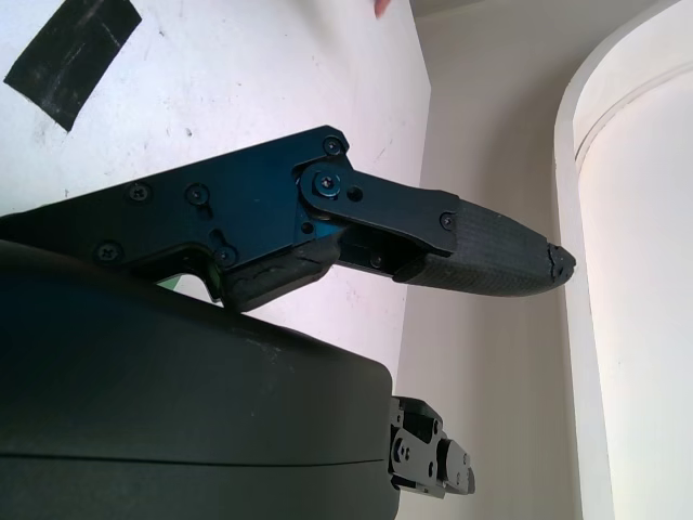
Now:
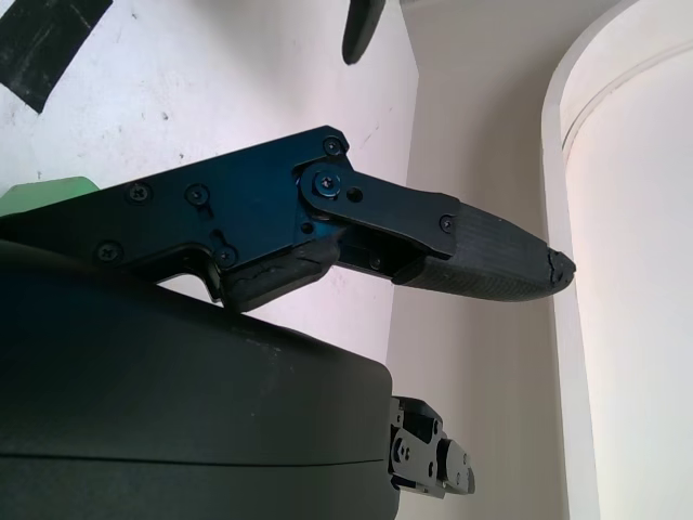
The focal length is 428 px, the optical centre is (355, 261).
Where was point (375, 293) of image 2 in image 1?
[387, 306]
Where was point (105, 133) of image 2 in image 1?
[131, 150]
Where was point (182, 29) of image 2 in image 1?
[206, 46]
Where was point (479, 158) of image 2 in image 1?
[490, 172]
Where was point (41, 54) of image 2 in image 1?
[72, 73]
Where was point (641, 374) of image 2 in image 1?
[657, 393]
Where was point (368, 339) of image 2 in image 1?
[380, 354]
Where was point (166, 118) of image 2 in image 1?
[190, 134]
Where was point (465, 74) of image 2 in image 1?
[476, 87]
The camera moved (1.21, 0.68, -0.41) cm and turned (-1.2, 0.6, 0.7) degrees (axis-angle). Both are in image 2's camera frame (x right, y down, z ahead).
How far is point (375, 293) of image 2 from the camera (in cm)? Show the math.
In image 1: (387, 306)
Lens distortion: small
Corrected for the turn = (387, 306) rotated by (1.2, -0.6, -0.7) degrees = (383, 297)
Parallax in x = 383 - 375 = 8 px, too small to triangulate
Depth: about 65.8 cm
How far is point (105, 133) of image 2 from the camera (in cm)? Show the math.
In image 1: (131, 150)
Lens distortion: small
Corrected for the turn = (131, 150) rotated by (1.2, -0.6, -0.7) degrees = (123, 143)
Parallax in x = 123 - 105 = 18 px
Pixels from centre = 123 - 355 = -232 px
Depth = (focal length * move right - pixels from centre * move ahead) / parallax = (428 * 1.21 - (-232) * (-0.41)) / 18 = (517.88 - 95.12) / 18 = 422.76 / 18 = 23.5 cm
